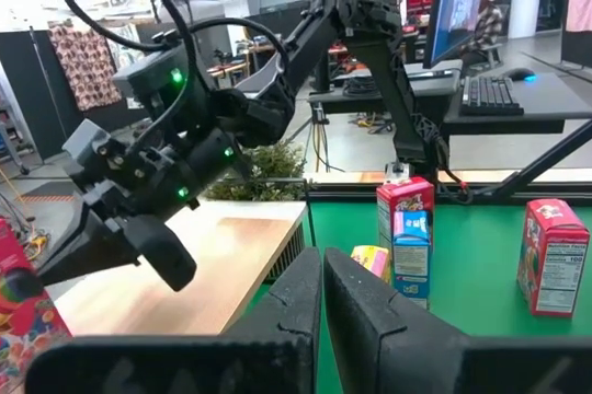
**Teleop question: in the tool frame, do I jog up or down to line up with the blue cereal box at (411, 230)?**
down

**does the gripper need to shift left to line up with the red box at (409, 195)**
No.

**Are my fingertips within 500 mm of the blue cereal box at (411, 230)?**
Yes.

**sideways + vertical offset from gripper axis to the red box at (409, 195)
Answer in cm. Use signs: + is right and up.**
[16.3, -11.3]

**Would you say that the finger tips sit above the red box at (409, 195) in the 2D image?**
No.

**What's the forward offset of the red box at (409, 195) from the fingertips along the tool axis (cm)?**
39.0

